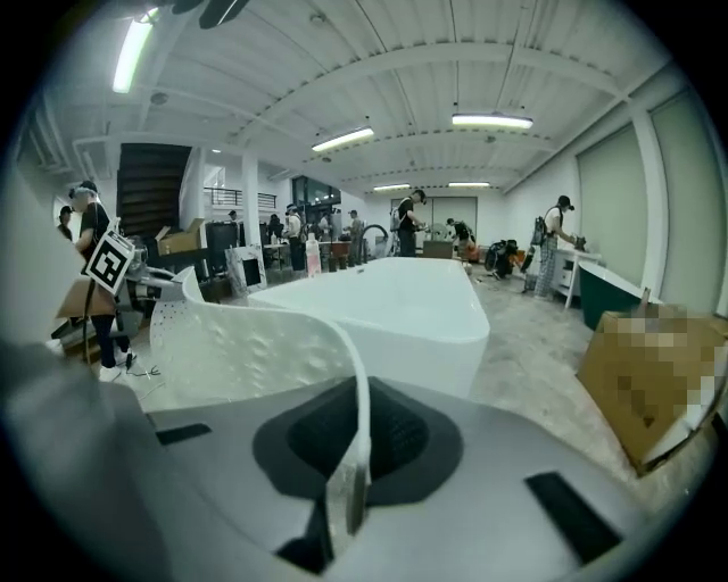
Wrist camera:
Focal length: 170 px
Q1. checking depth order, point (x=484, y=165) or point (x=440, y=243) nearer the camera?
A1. Point (x=440, y=243).

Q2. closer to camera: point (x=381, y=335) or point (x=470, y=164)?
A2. Point (x=381, y=335) is in front.

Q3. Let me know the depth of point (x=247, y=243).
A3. Looks like 2.84 m.

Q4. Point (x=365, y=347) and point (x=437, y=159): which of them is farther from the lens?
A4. It would be point (x=437, y=159).

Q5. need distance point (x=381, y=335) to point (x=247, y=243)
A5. Roughly 3.57 m in a straight line.

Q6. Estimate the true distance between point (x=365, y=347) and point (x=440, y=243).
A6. I get 2.65 m.

